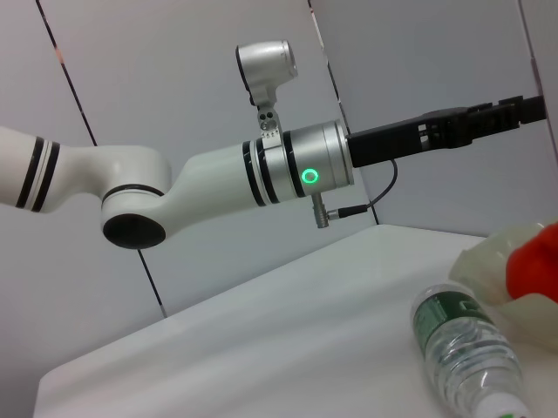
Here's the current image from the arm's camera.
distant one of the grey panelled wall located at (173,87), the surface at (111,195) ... grey panelled wall located at (173,87)
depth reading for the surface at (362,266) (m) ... 0.754
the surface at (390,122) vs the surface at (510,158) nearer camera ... surface at (510,158)
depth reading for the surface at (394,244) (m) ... 0.808
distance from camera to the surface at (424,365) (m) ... 0.453
